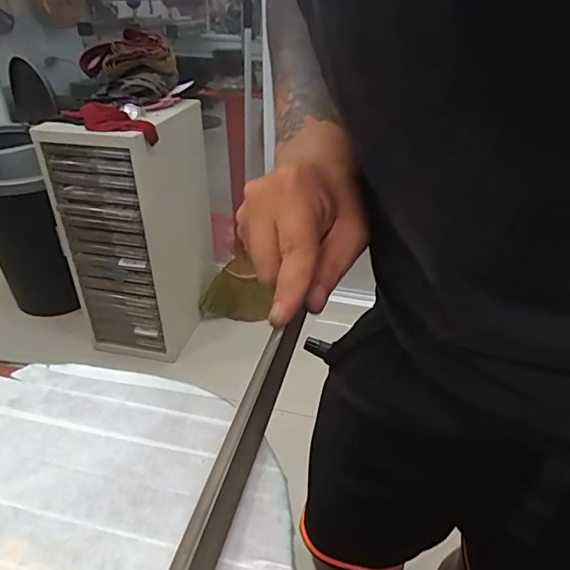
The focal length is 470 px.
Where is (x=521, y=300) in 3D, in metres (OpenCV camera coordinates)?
(0.101, 0.006, 0.200)

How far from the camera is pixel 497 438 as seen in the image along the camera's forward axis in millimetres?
461

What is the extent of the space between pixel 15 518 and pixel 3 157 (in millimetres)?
1501

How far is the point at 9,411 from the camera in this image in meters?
0.191

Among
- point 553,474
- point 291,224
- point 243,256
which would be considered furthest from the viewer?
point 243,256

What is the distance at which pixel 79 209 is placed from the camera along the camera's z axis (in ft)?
4.161

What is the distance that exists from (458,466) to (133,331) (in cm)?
118.2

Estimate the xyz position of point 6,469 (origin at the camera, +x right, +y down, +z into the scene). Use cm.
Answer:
(-10.0, 6.6, 16.8)

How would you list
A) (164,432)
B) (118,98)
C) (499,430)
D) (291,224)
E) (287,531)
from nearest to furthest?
(287,531), (164,432), (291,224), (499,430), (118,98)

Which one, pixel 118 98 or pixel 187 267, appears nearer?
pixel 118 98

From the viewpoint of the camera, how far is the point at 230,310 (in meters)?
1.602

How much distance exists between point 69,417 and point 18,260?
68.54 inches

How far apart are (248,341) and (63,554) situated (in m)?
1.758

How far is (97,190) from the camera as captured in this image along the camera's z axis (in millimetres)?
1221

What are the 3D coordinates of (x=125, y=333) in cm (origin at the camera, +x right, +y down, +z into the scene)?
(-50.0, 15.1, 146.1)

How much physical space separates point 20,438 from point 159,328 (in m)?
1.270

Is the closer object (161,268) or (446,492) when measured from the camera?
(446,492)

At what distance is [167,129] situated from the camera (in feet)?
4.219

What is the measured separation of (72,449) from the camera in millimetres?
177

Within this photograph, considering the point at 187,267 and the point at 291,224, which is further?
the point at 187,267

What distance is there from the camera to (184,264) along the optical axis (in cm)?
147.7

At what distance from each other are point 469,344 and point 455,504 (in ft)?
1.026

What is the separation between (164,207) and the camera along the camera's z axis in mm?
1310
